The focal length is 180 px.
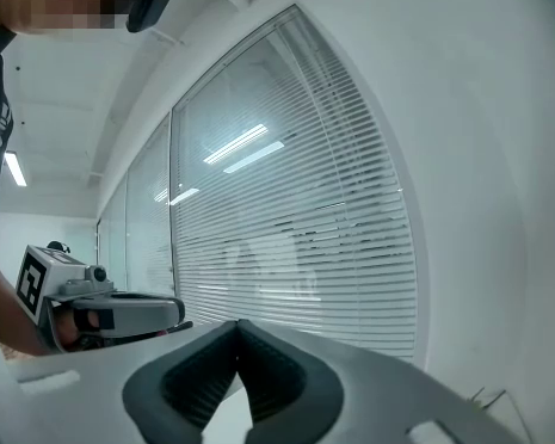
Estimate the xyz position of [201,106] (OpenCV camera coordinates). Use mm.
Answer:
(-473, -781, 1015)

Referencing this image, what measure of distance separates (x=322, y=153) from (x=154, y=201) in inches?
51.75

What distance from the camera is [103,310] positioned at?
9.6 centimetres

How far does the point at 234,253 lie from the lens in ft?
2.466

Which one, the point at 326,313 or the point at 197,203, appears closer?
the point at 326,313

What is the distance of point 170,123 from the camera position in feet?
3.845

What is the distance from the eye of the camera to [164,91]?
136.5 cm

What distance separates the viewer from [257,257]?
2.264ft

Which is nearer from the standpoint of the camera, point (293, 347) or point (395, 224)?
point (293, 347)

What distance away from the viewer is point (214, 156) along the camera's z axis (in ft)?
2.908

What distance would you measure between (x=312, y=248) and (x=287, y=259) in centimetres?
9.8

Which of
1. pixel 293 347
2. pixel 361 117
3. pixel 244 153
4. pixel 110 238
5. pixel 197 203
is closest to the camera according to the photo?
pixel 293 347

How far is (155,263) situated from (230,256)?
84.6 cm

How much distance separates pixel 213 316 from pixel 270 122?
943mm

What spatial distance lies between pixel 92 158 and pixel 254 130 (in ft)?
13.821

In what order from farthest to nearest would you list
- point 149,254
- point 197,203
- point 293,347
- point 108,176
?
1. point 108,176
2. point 149,254
3. point 197,203
4. point 293,347

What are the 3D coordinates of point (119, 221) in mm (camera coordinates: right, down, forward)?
(-2099, -30, 1848)

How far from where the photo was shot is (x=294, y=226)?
0.629 m

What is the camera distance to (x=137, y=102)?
190.4 centimetres

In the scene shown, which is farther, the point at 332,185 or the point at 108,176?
the point at 108,176

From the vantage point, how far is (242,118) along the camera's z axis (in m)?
0.806

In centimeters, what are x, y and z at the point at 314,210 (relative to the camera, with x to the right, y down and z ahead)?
(12.2, -3.7, 60.2)

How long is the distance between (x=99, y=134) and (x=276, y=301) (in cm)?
397.3
